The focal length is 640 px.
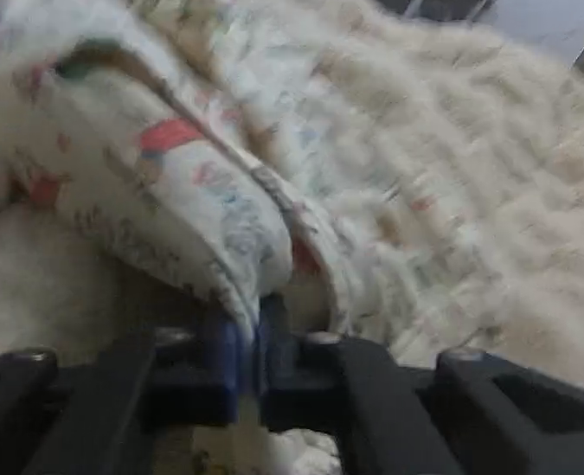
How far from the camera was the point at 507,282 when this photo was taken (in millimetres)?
380

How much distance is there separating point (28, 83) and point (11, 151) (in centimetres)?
1.8

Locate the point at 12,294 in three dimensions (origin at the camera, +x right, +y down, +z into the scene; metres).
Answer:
(-0.065, 0.015, 0.140)

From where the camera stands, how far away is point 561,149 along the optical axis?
73.2cm

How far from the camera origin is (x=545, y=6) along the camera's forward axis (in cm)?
198.4

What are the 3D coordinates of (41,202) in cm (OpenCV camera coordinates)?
(-6.4, -0.8, 15.5)

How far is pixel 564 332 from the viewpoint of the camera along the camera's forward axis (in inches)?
14.38

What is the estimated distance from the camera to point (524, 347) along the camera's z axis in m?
0.355

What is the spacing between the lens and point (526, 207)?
0.557 m

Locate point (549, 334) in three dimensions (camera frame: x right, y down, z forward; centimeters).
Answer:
(15.5, 6.1, 36.1)

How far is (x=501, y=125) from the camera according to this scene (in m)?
0.645

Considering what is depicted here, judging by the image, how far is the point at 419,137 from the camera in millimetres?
527

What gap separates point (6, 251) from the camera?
144 millimetres
